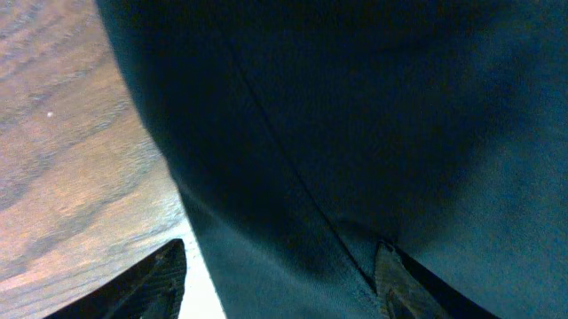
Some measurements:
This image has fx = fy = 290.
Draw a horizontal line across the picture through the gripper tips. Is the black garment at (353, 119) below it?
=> no
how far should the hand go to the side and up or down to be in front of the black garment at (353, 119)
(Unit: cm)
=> right: 2.4 centimetres, up: 4.3 centimetres
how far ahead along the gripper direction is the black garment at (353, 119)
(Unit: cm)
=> 2.2 centimetres
